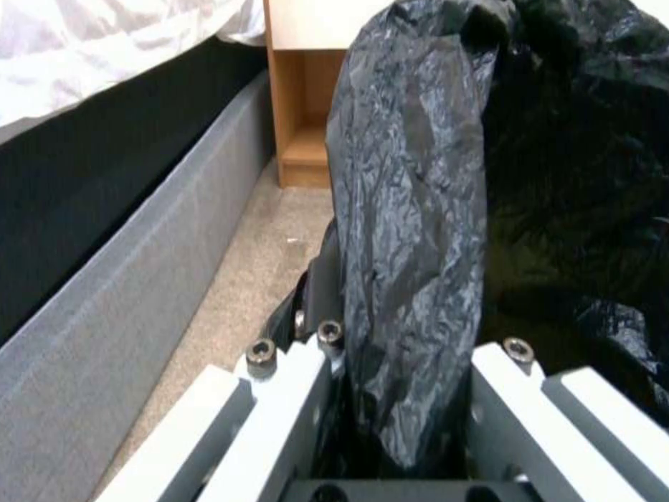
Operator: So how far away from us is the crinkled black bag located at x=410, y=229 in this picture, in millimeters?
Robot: 92 millimeters.
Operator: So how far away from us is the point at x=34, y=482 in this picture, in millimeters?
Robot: 362 millimeters.
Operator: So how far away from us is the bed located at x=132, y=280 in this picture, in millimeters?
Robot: 482 millimeters.
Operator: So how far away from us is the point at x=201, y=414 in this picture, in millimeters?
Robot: 75 millimeters.
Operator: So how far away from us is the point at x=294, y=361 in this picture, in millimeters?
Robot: 90 millimeters.
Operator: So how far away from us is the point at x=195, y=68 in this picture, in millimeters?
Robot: 685 millimeters.
